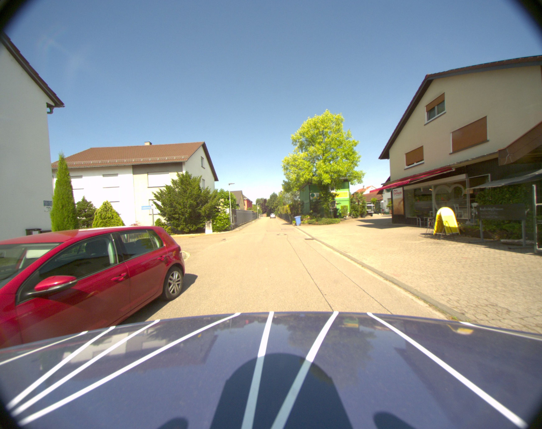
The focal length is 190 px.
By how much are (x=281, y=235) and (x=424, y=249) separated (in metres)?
9.02

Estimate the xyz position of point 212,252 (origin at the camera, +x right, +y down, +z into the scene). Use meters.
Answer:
(-2.86, 1.71, 9.19)

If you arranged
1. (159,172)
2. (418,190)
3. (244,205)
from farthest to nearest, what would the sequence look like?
1. (244,205)
2. (159,172)
3. (418,190)

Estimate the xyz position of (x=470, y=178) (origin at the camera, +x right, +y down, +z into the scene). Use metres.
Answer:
(10.63, -2.03, 10.18)

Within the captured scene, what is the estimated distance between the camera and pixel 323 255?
7698 mm

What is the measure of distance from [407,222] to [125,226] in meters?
25.9

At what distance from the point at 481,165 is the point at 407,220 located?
667cm

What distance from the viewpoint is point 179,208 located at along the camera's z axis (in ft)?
53.1

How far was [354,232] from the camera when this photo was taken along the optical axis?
14389mm

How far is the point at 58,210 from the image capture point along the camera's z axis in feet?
13.4

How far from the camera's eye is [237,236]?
15.4 metres

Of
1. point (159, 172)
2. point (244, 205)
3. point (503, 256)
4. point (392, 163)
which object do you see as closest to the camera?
point (503, 256)

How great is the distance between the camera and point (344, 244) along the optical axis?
981cm

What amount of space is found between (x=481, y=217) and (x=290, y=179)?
16.8 m

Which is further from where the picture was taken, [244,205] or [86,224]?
[244,205]

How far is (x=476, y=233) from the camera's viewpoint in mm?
8116

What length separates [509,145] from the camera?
8470 mm

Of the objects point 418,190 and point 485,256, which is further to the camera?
point 418,190

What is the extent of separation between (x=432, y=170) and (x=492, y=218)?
7.33 metres

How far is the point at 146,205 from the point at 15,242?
13.7 metres

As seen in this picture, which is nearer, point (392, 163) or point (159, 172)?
point (392, 163)

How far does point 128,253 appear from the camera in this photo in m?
3.08

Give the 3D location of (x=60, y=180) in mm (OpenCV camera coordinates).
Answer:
(-4643, -784, 4185)
